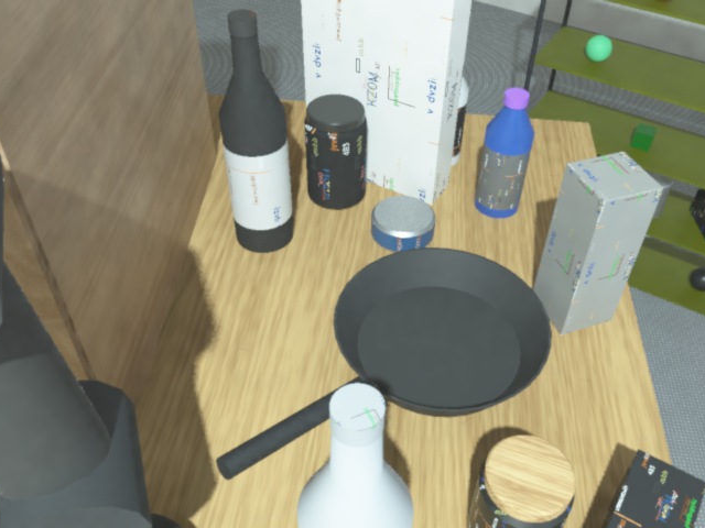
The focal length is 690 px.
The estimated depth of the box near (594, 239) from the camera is 704 mm.
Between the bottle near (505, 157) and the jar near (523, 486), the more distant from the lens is the bottle.
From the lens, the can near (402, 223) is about 897 mm away.
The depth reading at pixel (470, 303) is 838 mm.
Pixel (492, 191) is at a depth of 934 mm.
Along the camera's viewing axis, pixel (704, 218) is 1747 mm out.
